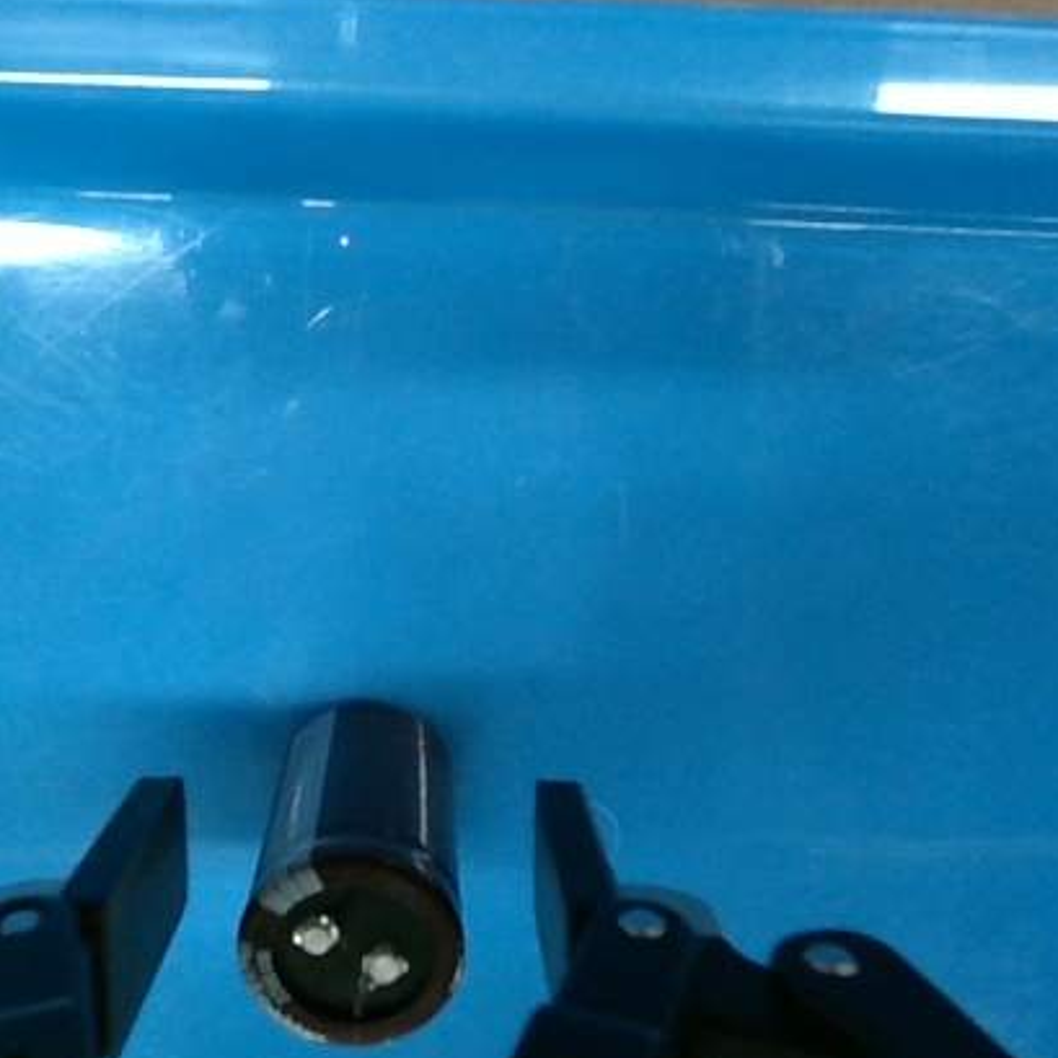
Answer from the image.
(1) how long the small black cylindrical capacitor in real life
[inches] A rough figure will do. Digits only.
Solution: 2
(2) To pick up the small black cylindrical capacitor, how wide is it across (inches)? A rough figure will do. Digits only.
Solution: 1
